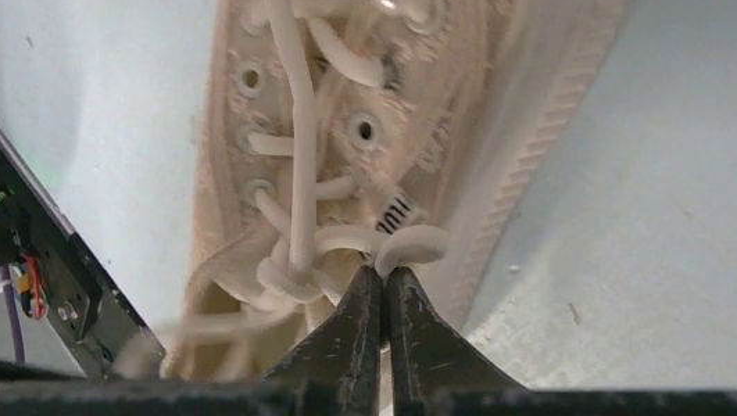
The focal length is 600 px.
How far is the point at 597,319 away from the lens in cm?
18.0

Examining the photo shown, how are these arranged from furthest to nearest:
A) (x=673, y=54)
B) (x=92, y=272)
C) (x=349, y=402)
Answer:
(x=92, y=272) → (x=673, y=54) → (x=349, y=402)

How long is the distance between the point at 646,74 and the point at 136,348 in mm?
357

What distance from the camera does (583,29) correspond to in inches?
5.52

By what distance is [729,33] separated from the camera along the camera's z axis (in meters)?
0.13

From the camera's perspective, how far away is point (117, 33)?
29.0 cm

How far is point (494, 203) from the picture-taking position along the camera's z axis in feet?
0.54

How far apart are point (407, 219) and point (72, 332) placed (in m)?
0.38

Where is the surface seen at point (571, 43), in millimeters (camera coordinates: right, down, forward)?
(48, -39, 140)

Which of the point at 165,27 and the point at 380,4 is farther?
the point at 165,27

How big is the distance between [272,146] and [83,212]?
27.4cm

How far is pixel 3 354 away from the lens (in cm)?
59.7

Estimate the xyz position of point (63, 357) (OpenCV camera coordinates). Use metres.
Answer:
(-0.247, 0.121, 0.490)

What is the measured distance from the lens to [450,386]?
0.254 ft

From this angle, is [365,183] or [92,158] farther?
[92,158]

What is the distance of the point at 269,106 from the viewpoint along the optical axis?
154mm

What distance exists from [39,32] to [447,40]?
0.985 feet

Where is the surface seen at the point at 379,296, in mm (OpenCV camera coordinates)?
(2, 18, 121)

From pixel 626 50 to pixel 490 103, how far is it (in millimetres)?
45

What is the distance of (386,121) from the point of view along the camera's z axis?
0.14 meters

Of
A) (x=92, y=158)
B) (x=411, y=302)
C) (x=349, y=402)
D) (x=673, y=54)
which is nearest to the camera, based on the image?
(x=349, y=402)

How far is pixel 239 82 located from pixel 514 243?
0.10 metres

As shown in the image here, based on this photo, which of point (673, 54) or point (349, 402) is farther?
point (673, 54)
